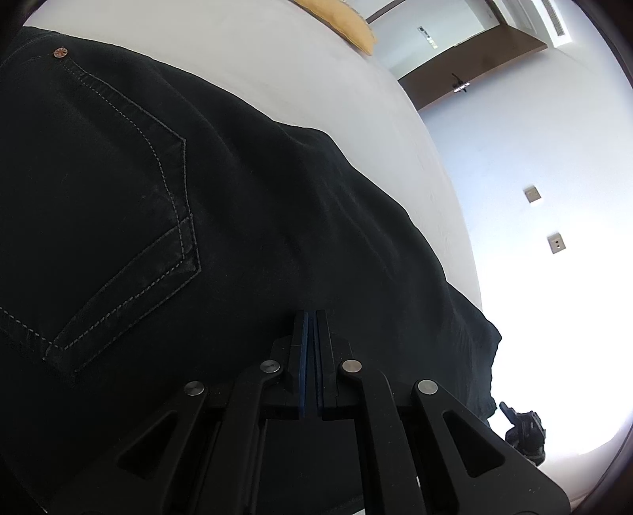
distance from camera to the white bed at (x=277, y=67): 25.4 cm
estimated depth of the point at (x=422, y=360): 18.5 cm
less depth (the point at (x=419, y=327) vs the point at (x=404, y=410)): the point at (x=404, y=410)
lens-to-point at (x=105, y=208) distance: 7.5 cm
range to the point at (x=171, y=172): 10.2 cm
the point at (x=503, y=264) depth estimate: 102.7 cm
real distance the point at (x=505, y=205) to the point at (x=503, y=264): 34.1 cm
